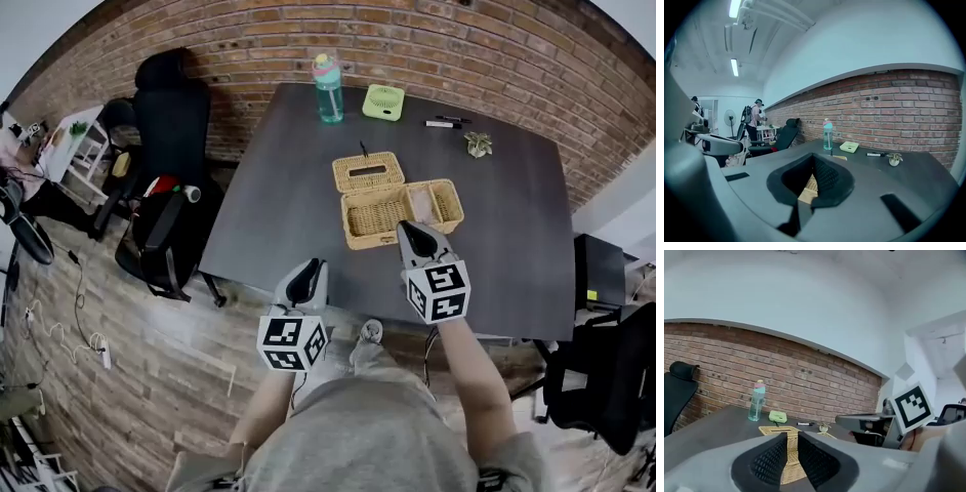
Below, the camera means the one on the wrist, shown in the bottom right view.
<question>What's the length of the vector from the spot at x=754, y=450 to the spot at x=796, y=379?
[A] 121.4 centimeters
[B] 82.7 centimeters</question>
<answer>B</answer>
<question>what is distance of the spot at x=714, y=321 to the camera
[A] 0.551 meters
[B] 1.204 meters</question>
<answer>A</answer>
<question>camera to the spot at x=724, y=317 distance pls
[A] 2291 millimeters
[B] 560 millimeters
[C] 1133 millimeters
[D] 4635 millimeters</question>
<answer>B</answer>
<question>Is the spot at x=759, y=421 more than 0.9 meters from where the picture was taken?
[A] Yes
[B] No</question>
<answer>B</answer>
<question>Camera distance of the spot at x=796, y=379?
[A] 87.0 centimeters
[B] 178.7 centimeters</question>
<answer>A</answer>
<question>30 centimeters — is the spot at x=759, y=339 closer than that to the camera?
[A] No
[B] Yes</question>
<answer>A</answer>
